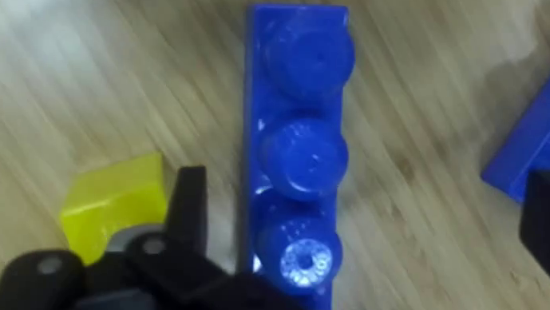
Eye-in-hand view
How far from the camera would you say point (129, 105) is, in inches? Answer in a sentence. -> Point (129, 105) is at a depth of 7.7 inches.
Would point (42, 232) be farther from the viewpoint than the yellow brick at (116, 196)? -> yes
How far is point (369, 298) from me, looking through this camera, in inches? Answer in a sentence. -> Point (369, 298) is at a depth of 9.2 inches.
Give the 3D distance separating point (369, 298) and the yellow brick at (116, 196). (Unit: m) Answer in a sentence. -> Measured in 3D, the distance from point (369, 298) to the yellow brick at (116, 196) is 0.115 meters.
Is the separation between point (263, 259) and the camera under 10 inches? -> yes
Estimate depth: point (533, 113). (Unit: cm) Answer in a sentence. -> In this image, the depth of point (533, 113) is roughly 21.9 centimeters.
